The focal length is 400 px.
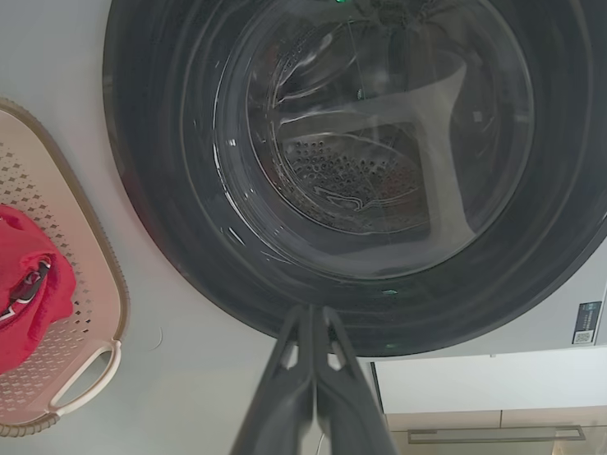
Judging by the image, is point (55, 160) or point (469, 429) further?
point (469, 429)

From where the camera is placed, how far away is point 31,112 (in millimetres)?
403

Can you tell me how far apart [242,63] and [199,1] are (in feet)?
0.24

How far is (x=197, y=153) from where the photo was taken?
14.88 inches

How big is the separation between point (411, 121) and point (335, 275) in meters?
0.17

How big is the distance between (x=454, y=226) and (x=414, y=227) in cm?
4.1

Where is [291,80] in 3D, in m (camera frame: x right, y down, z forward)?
(-0.011, -0.145, 0.407)

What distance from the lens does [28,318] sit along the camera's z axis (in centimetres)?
33.2

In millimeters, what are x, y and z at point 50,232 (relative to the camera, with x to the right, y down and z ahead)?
(-279, 5, 442)

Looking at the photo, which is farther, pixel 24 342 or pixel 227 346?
pixel 227 346

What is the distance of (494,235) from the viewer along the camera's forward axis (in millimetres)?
390

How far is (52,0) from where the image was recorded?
0.35 m

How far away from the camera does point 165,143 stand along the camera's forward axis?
36.6 cm

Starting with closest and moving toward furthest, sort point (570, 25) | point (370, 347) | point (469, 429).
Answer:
point (570, 25) → point (370, 347) → point (469, 429)

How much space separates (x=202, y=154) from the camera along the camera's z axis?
38.1 centimetres

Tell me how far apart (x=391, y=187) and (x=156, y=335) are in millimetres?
364

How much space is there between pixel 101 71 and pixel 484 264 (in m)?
0.41

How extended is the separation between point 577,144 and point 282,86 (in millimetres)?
268

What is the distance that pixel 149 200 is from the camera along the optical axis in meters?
0.39

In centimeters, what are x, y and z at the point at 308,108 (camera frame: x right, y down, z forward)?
(0.6, -12.1, 41.5)

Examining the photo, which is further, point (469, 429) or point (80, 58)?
point (469, 429)

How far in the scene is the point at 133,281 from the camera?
0.49m

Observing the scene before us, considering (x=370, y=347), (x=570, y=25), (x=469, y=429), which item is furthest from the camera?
(x=469, y=429)
